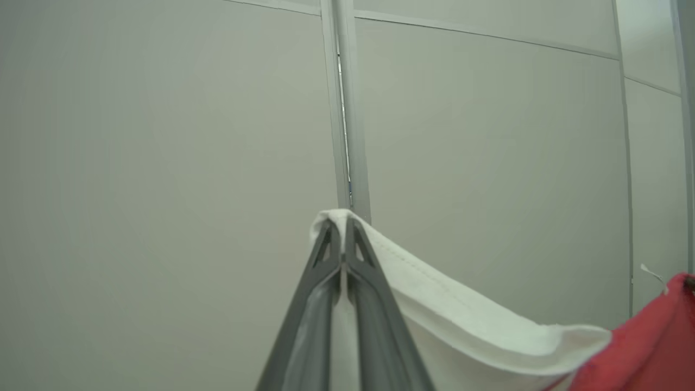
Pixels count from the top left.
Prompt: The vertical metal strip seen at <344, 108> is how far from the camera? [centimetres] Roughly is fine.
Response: About 53cm.

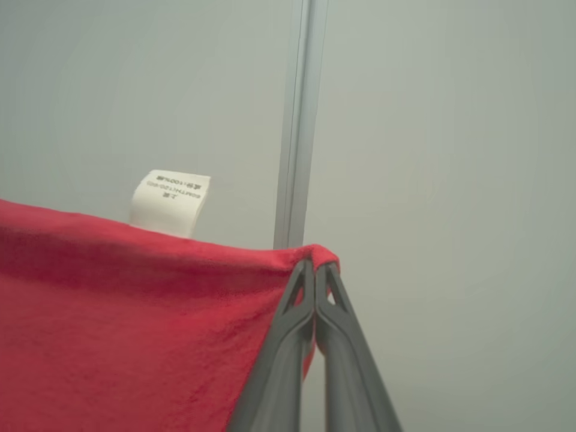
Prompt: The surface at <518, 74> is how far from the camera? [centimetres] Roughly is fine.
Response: About 39cm.

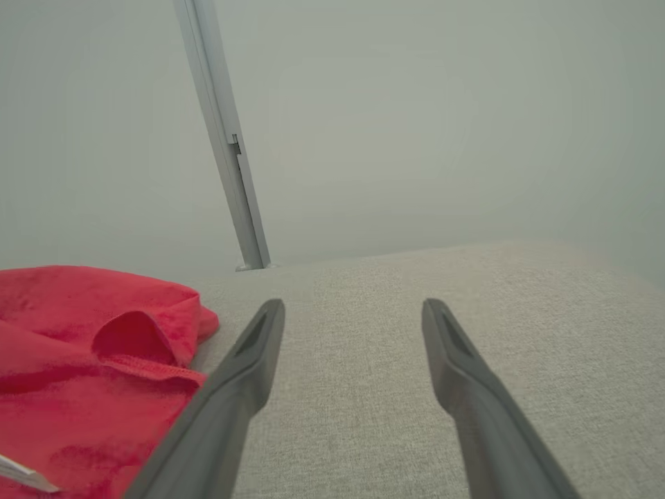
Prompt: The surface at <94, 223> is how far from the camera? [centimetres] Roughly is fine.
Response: About 71cm.

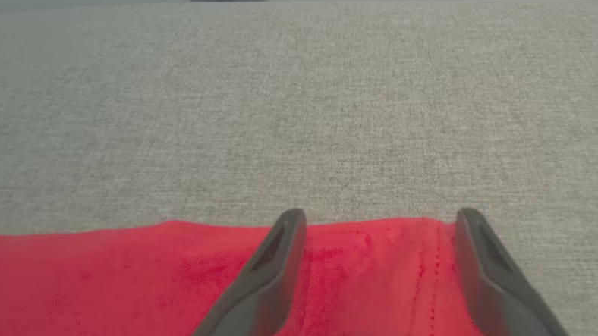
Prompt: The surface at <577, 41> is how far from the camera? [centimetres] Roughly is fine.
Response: About 16cm.

